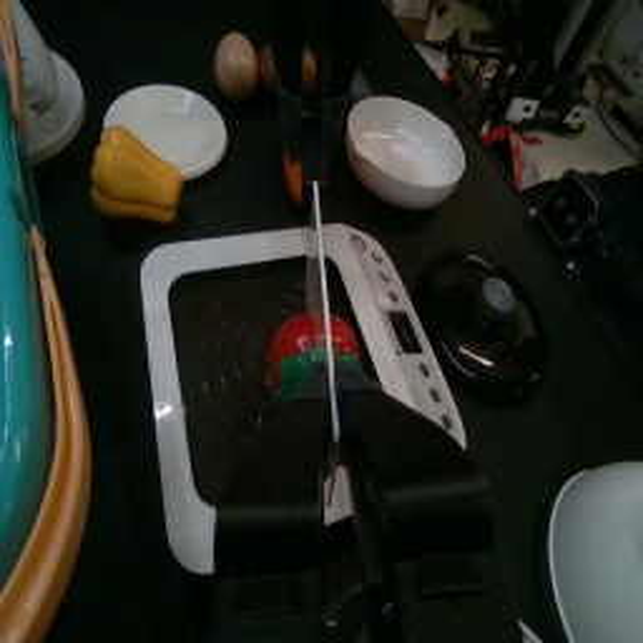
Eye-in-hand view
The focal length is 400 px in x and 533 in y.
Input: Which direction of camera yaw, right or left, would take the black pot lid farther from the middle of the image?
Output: Left.
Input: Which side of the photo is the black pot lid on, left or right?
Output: Right.
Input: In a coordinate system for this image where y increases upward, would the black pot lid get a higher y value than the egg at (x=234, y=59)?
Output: No.
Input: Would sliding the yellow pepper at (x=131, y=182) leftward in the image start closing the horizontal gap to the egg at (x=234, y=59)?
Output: No.
